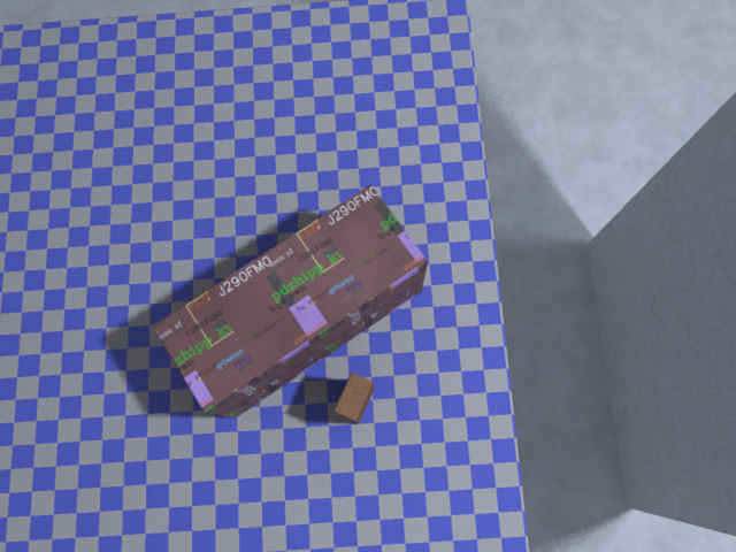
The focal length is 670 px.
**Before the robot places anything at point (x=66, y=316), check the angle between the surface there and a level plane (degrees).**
about 0 degrees

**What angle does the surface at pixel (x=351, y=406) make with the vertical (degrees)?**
about 90 degrees

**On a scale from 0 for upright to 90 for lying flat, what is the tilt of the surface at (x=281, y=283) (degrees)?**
about 90 degrees

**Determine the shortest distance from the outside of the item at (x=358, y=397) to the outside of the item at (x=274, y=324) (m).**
about 0.028 meters

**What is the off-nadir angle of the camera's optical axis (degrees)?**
about 14 degrees

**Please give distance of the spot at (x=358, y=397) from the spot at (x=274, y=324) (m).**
about 0.075 meters

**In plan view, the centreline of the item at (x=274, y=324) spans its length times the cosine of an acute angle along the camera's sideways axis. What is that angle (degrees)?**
about 34 degrees

